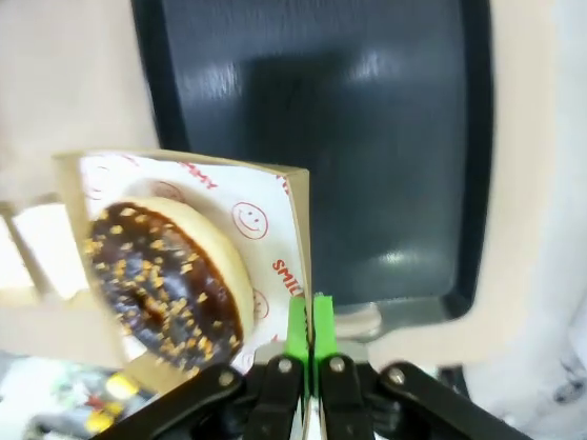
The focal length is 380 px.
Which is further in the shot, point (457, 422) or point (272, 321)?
point (272, 321)

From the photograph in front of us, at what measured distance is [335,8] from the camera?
273mm

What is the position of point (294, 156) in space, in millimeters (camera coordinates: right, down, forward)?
(0, -56, 335)

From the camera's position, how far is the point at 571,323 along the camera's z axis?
152.1 cm

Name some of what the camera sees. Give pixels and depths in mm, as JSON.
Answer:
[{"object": "tray", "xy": [336, 115], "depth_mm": 315}, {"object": "donut", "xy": [167, 283], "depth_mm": 138}]

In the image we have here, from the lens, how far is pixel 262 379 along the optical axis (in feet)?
0.322

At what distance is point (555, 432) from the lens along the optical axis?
206.7 cm

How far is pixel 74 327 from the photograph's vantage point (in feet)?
1.592

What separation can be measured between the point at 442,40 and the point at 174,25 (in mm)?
227

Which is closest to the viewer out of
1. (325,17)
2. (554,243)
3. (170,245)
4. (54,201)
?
(170,245)

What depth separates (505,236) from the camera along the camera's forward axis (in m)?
0.360

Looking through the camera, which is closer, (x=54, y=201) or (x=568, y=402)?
(x=54, y=201)

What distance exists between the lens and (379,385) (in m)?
0.093

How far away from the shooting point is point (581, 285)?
1410 millimetres

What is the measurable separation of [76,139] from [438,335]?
0.470 m

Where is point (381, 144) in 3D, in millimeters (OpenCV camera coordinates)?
(77, -66, 324)

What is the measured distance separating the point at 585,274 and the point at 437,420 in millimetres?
1852

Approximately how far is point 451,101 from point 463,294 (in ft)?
0.674
